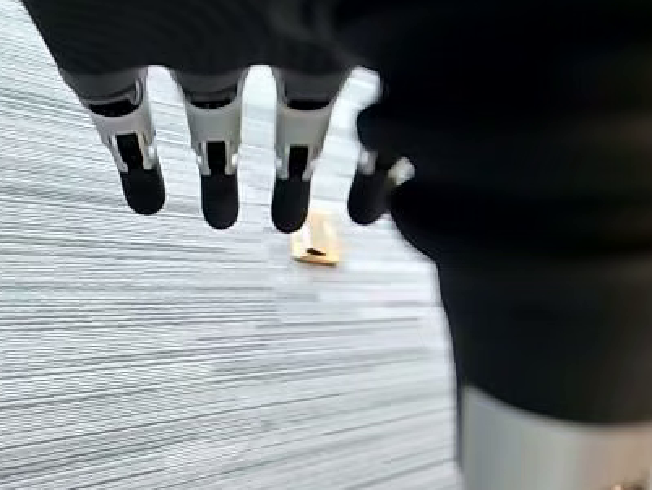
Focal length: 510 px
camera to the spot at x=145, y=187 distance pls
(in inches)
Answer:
I'd estimate 6.8 inches.
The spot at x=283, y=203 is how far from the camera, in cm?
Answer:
It's about 19.2 centimetres away.
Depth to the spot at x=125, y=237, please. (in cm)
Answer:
I'd say 66.6 centimetres.
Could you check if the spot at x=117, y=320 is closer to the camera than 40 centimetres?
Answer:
No.
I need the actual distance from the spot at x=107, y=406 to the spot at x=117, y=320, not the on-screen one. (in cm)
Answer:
I'd say 10.7 centimetres.
